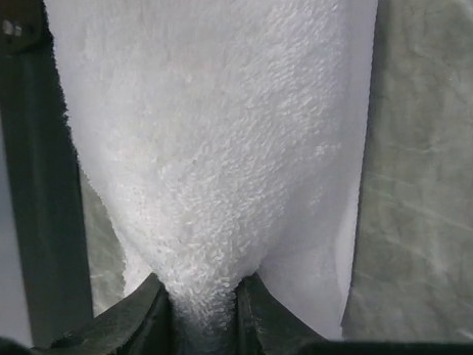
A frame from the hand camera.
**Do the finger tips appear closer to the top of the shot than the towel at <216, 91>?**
no

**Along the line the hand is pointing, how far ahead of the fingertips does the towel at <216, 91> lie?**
~8 millimetres

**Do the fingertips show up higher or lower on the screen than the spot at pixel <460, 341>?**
higher

